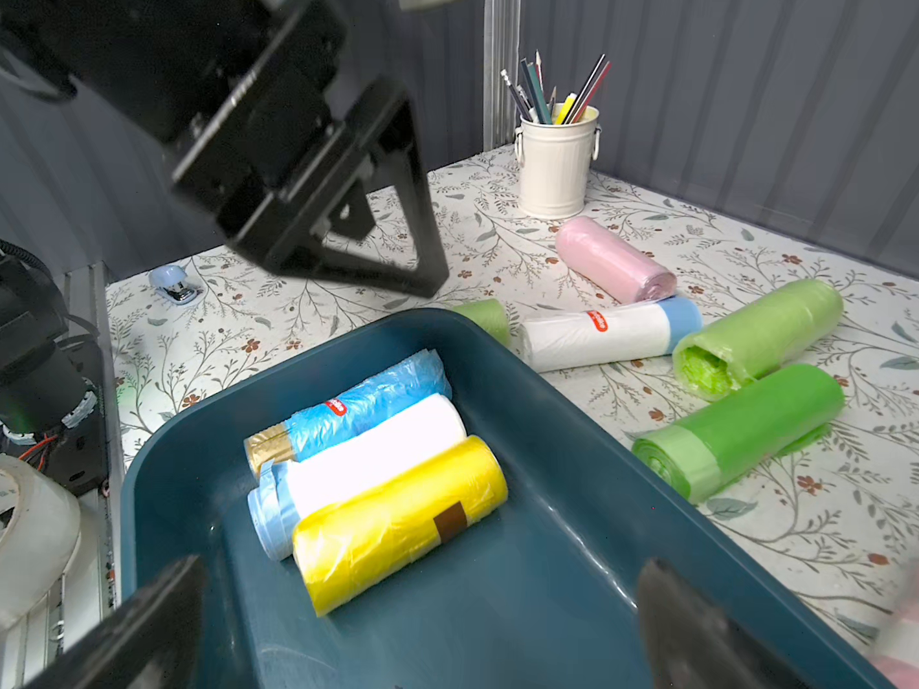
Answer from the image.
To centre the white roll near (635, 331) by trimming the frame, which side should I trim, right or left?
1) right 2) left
2

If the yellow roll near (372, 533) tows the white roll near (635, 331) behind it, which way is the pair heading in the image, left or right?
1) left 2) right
1

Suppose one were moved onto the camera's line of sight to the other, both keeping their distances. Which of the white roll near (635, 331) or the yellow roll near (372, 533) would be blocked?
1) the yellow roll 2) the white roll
2

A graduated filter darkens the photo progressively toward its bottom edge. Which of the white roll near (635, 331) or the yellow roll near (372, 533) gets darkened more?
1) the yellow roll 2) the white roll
1

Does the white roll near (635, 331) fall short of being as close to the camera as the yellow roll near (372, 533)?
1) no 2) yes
2

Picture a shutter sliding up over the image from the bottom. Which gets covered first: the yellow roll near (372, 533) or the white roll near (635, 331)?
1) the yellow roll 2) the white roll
1

